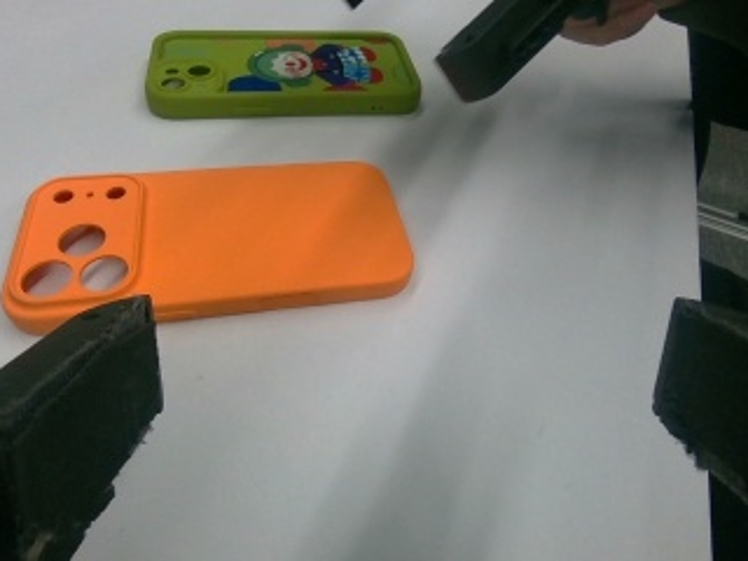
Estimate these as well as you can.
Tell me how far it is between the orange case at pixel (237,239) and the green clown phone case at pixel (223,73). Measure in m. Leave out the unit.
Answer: 0.126
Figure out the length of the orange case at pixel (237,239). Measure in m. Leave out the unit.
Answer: 0.148
